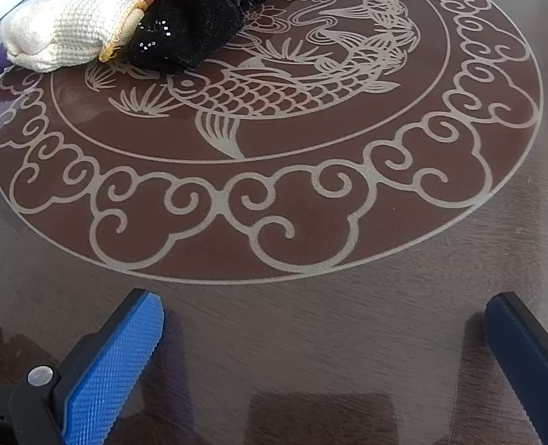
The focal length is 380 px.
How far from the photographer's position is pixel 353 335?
0.372ft

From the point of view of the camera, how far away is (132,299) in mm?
109

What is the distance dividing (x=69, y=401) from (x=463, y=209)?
13.7 centimetres

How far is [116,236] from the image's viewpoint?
14.0 cm

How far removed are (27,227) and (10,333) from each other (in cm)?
4.8

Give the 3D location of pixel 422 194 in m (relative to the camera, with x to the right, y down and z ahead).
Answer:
(0.055, -0.010, 0.136)

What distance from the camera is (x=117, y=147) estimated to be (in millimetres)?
164

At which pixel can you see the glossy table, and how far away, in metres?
(438,192), 0.136 metres

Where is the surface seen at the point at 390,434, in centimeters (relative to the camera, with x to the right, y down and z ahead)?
(3.2, 6.3, 9.6)

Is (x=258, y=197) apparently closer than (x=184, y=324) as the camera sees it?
No

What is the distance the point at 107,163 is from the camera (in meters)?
0.16

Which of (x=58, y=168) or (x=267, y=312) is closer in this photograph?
(x=267, y=312)

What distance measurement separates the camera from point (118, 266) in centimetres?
13.4

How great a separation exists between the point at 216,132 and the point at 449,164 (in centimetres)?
9.9

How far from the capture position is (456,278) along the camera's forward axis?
0.387 feet

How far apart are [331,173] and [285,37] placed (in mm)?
99

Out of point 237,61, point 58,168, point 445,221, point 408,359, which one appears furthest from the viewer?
point 237,61

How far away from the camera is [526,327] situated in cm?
8.1
